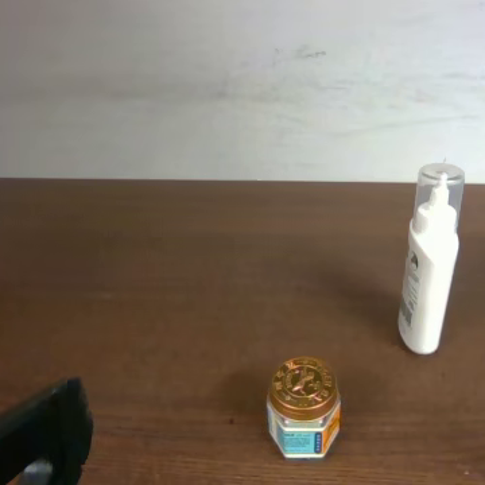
> If the image were flipped vertically, which would be further left, the small gold-lidded jar at column 302, row 404 or the white squeeze bottle at column 434, row 244?
the small gold-lidded jar
> Would shifting the small gold-lidded jar at column 302, row 404 to the left, in the camera's view, reduce its clearance from the white squeeze bottle at column 434, row 244?
no
